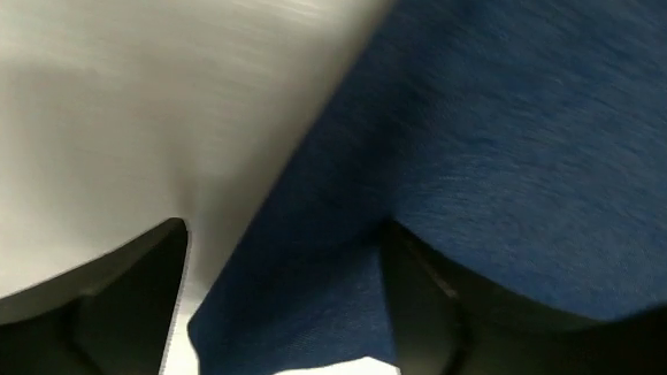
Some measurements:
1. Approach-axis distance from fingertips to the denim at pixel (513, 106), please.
About 0.016 m.
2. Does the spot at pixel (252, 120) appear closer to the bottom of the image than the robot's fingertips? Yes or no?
No.
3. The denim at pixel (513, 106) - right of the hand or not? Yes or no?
Yes.
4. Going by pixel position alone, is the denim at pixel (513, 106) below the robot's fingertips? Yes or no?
No.
